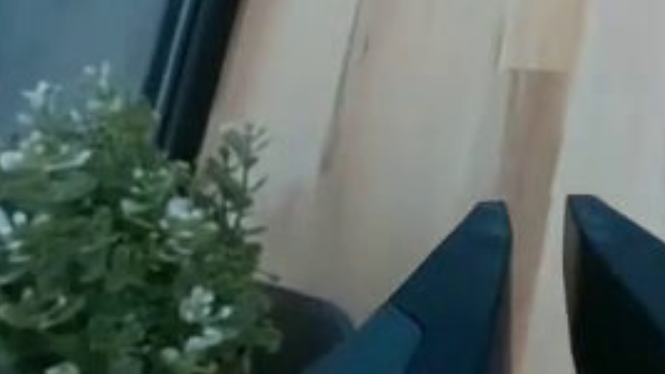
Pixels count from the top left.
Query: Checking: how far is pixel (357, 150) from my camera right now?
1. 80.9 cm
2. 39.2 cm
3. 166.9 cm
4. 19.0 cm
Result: 2
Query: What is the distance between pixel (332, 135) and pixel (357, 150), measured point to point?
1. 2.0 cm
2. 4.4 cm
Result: 1
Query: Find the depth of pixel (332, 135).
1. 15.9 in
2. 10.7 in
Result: 1
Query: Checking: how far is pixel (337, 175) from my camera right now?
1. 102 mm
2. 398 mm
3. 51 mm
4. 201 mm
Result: 2
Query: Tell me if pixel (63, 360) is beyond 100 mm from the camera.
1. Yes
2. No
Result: 1
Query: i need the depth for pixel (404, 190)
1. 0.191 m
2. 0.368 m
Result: 2
